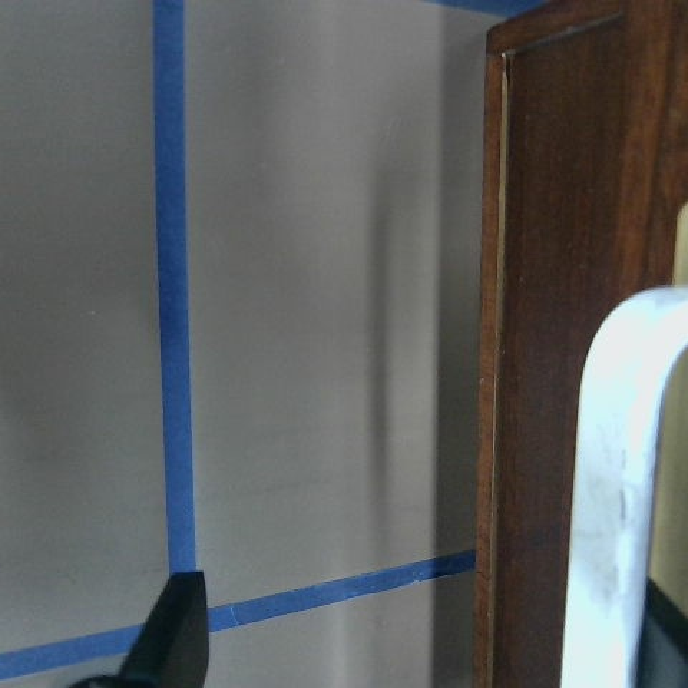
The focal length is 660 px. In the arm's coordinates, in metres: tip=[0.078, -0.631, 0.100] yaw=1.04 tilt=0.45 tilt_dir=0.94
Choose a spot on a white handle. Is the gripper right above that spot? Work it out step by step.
White handle: pixel (631, 473)
Going straight down, the gripper lands at: (262, 460)
Gap right in the image ≈ 0.025 m
Gap up in the image ≈ 0.038 m
Image right, in the arm's axes = (cos(yaw), sin(yaw)) = (cos(1.04), sin(1.04)) = (0.506, 0.862)
Image up, in the arm's axes = (-sin(yaw), cos(yaw)) = (-0.862, 0.506)
Move = gap right * image right + gap up * image up = 0.025 * (0.506, 0.862) + 0.038 * (-0.862, 0.506) = (-0.020, 0.041) m
New position = tip + move = (0.078, -0.631) + (-0.020, 0.041) = (0.058, -0.590) m
Length of the move = sqrt((-0.020)^2 + 0.041^2) = 0.046 m
Lined up (within 0.02 m)? 0.046 >= 0.02, so no
